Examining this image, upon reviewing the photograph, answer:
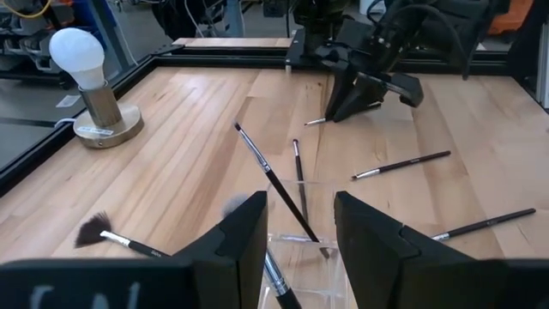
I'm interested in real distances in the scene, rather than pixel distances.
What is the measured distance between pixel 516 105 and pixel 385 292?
20.62 inches

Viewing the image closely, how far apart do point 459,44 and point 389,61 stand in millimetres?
82

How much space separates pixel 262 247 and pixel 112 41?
302.1 cm

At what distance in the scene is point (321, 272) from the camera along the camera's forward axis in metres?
0.254

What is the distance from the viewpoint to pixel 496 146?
367 mm

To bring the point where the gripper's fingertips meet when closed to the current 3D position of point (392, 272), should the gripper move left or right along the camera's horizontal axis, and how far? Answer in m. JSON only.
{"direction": "right", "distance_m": 0.017}

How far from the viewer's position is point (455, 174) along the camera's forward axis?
33.4cm

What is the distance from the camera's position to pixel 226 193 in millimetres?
333

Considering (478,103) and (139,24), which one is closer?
(478,103)

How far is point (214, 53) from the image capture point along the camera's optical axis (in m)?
0.638

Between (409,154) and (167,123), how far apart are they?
370 millimetres

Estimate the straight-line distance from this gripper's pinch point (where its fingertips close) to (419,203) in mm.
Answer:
247

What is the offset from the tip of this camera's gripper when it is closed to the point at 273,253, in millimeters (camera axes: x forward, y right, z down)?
(163, -14, 76)

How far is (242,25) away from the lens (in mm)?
2035

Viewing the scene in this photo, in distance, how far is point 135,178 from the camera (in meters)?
0.363

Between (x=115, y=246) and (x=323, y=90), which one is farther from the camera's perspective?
(x=323, y=90)

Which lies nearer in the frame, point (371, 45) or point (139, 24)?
point (371, 45)

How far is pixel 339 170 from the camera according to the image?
13.81 inches

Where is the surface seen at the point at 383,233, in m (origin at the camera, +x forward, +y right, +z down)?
(0.070, 0.027, 0.019)

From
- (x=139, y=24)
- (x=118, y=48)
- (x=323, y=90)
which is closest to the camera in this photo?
(x=323, y=90)

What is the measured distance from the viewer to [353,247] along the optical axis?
8.6 cm

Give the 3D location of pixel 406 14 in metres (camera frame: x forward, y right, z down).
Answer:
(0.368, 0.173, -0.191)

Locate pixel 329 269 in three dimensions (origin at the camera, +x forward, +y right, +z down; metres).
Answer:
(0.256, 0.049, 0.104)

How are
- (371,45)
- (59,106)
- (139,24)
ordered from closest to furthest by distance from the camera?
(371,45)
(59,106)
(139,24)

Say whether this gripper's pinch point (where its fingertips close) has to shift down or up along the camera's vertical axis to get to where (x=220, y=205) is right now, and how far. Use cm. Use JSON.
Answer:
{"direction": "down", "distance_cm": 3.7}

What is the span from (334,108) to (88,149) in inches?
14.88

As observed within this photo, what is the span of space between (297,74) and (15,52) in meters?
2.839
